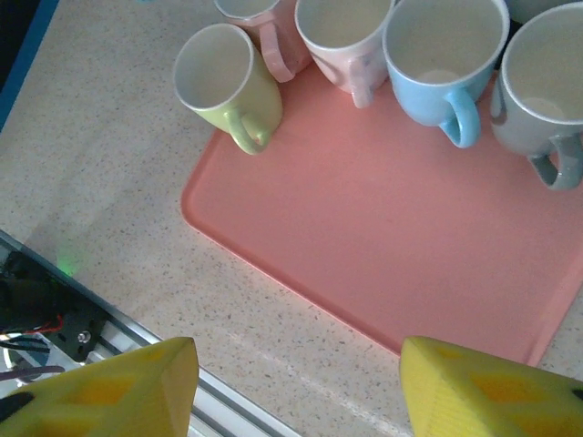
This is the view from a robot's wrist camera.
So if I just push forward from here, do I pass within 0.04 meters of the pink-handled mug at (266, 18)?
no
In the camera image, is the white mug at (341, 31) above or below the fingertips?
above
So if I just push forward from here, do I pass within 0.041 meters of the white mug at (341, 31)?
no
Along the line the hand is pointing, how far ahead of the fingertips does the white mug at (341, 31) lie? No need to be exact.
about 27 centimeters
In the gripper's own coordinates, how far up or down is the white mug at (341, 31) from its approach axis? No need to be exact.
8 centimeters up
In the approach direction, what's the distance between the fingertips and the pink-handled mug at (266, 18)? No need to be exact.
about 27 centimeters
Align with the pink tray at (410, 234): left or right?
right
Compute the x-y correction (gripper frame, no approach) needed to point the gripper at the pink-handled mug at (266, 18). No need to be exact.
2 centimeters left and 9 centimeters up
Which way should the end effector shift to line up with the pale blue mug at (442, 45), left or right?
right
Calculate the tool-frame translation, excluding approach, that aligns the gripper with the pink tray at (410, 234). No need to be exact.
11 centimeters right and 9 centimeters down
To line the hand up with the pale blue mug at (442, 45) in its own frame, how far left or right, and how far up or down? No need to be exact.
11 centimeters right and 7 centimeters up
